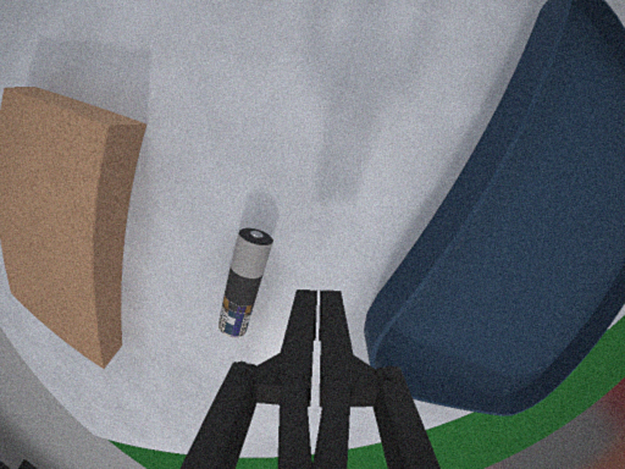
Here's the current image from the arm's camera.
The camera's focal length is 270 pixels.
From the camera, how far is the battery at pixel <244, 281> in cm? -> 13.4
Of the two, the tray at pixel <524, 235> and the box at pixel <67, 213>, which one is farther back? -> tray
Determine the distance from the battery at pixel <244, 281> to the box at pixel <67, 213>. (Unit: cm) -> 11.2
